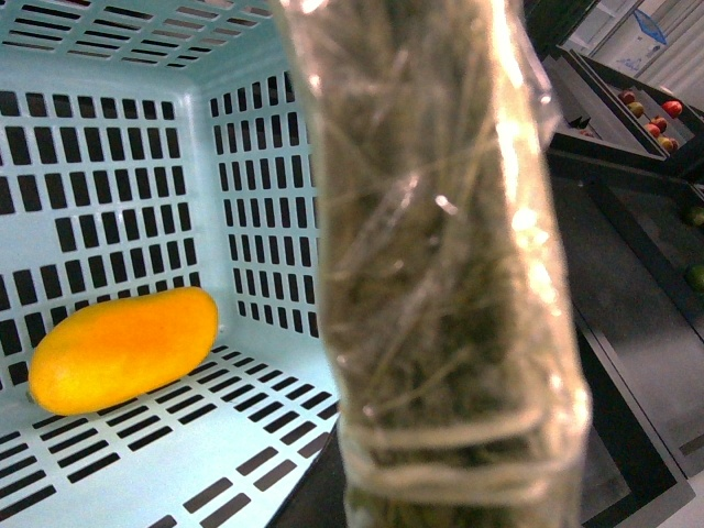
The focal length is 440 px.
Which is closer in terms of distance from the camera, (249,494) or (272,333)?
(249,494)

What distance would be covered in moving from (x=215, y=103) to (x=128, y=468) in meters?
0.25

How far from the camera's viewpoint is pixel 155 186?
33.1 centimetres

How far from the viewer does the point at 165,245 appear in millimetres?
341

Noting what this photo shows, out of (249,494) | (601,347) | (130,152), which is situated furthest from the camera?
(601,347)

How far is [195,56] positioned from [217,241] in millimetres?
140

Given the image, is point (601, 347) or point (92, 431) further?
point (601, 347)

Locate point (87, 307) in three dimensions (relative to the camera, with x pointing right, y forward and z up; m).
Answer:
(-0.174, 0.287, -0.025)

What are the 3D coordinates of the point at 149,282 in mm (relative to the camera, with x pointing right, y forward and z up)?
(-154, 333, -9)

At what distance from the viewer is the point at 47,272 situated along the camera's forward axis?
28.4 cm

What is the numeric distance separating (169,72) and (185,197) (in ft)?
0.30

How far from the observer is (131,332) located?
28.4 centimetres

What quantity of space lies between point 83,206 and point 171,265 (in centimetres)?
7.7

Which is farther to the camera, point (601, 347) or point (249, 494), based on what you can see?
point (601, 347)

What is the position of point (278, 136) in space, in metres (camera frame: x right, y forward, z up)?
(-0.050, 0.304, 0.092)

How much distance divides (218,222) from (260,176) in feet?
0.21

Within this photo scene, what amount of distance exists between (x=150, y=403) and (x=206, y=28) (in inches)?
9.39

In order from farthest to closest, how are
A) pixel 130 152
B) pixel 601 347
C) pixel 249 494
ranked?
pixel 601 347 > pixel 130 152 > pixel 249 494

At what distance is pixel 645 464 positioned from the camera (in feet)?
2.26

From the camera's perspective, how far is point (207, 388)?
0.31 meters

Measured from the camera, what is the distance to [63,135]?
279 mm

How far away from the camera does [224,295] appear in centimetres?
37.4

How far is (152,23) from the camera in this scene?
9.33 inches
